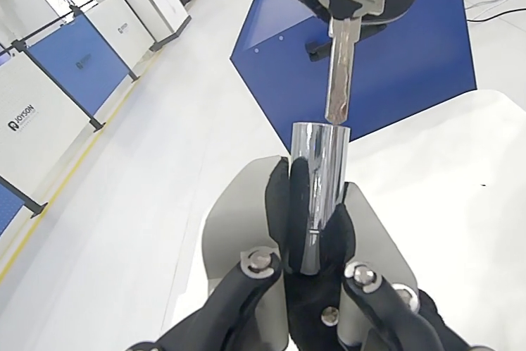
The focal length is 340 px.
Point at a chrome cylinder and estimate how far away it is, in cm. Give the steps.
Position in the image: (321, 144)
Endpoints: (308, 274), (322, 123)
Apparent size = √((322 − 308)² + (274 − 123)²) = 152 px
Actual size ≈ 4.8 cm
Depth = focal length × actual size ÷ apparent size = 340 × 4.8 ÷ 152 = 10.7 cm
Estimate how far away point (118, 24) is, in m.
5.089
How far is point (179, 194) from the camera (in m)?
2.070
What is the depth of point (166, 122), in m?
3.112
